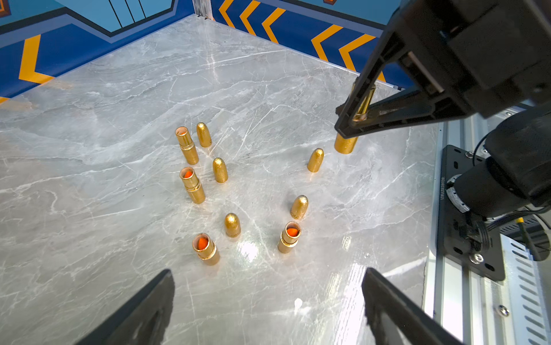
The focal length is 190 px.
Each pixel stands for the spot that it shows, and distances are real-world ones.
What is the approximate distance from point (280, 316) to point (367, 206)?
17.7cm

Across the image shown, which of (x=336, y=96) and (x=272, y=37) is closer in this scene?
(x=336, y=96)

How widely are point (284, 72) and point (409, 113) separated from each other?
362mm

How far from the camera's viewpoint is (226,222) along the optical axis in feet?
0.722

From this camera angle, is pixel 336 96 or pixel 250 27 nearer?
pixel 336 96

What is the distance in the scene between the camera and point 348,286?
0.221 metres

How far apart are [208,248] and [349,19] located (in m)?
0.555

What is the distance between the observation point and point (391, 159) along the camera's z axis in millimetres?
327

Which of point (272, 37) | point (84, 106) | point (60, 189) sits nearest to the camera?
point (60, 189)

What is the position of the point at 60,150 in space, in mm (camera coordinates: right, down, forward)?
(-323, -25, 297)

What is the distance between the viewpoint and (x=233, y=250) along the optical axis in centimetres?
23.4

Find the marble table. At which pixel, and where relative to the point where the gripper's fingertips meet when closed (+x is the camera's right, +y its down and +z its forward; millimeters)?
[119, 89], offset (-298, -198, 289)

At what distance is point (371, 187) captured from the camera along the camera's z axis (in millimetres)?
294

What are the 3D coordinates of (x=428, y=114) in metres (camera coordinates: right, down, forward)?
(0.106, -0.034, 0.129)

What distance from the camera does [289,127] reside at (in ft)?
1.158

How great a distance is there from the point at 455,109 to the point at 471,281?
235 millimetres

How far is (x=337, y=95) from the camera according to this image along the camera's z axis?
1.359ft

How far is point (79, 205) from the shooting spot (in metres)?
0.252
